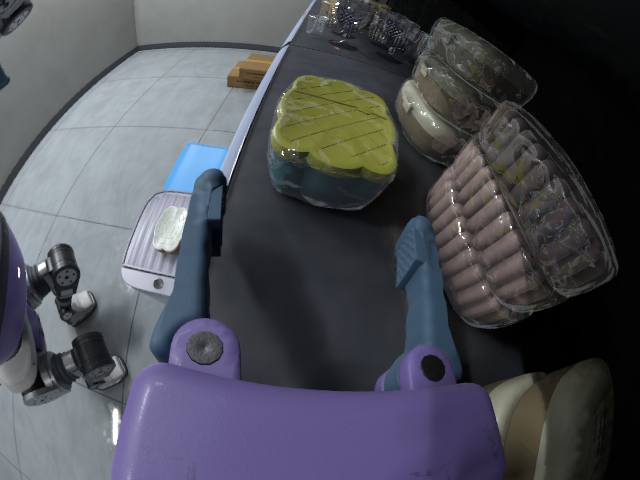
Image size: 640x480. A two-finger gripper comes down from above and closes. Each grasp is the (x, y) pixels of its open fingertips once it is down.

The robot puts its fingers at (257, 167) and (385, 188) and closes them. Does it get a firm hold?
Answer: Yes

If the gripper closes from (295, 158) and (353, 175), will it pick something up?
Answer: No

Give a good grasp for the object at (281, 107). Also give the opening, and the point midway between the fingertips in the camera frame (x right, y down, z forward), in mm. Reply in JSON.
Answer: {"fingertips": [[262, 149], [384, 186]], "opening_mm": 90, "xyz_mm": [3, -51, 166]}

